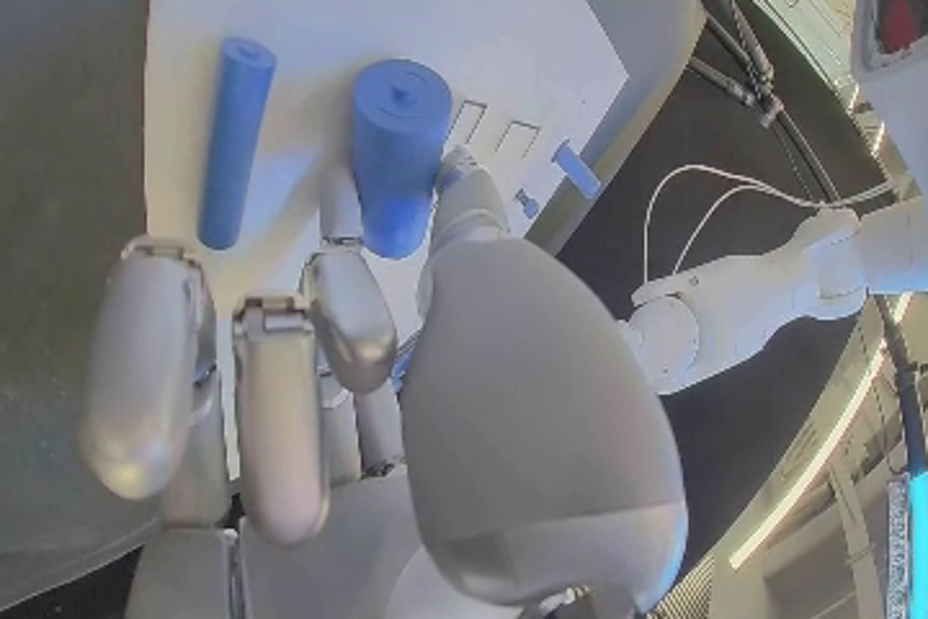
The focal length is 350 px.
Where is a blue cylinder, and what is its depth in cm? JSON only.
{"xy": [243, 86], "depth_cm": 7.3}
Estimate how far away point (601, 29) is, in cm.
20.8
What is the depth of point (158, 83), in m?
0.068
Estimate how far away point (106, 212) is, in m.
0.079
